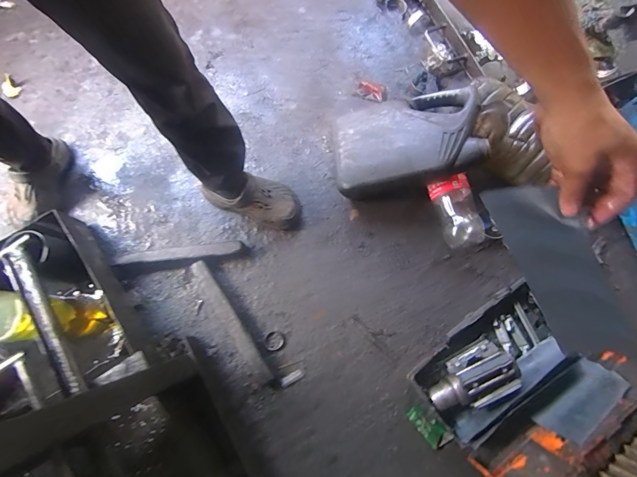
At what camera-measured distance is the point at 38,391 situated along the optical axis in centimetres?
56.9

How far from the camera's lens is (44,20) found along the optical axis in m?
1.073

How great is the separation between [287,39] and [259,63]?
0.393 ft

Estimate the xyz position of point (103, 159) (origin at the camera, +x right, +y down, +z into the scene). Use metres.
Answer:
(-0.603, -0.222, 0.922)

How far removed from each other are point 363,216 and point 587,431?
1.968 feet

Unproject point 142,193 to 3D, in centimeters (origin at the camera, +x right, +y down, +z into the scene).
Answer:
(-47.9, -12.1, 88.9)

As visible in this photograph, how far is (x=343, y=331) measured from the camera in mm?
783

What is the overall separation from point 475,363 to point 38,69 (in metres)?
1.467

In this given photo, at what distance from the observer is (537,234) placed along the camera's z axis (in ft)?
1.265

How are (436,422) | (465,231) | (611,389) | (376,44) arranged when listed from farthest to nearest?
1. (376,44)
2. (465,231)
3. (436,422)
4. (611,389)

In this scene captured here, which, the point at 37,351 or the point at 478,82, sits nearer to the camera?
the point at 37,351

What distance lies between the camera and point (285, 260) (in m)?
0.843

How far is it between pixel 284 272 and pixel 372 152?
1.196 feet

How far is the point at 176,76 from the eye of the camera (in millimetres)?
469

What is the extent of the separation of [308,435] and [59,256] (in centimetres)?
69.7

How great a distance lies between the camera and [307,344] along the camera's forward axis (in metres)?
0.775

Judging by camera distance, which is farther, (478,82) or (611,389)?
(478,82)

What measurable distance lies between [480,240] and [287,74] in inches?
28.41

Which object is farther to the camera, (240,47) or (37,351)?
(240,47)

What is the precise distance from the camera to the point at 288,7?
103.6 centimetres

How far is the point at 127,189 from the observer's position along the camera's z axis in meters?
0.895

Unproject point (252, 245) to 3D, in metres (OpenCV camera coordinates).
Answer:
(-0.171, 0.017, 0.847)

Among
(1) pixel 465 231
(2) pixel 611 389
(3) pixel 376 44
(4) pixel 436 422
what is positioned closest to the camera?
(2) pixel 611 389
